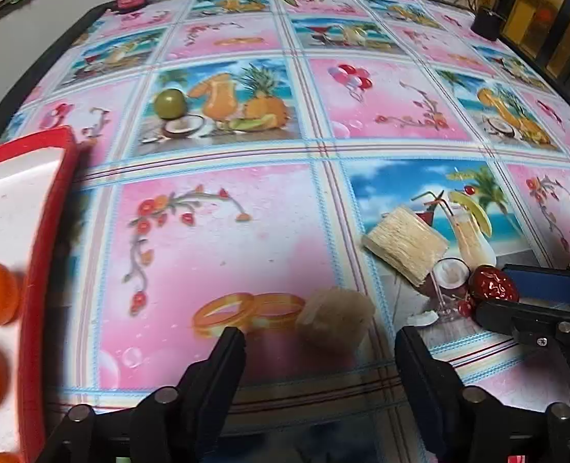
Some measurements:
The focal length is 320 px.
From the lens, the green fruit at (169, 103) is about 0.216m away.
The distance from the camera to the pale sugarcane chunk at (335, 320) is 0.119m.
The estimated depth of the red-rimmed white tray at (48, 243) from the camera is 0.139m.
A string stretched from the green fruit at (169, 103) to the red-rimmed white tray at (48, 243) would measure 0.134m.
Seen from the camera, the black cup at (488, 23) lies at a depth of 0.410m.
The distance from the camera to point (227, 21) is 0.353m.
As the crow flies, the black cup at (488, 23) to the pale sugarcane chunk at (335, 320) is 0.632m.
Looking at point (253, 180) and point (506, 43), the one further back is point (506, 43).
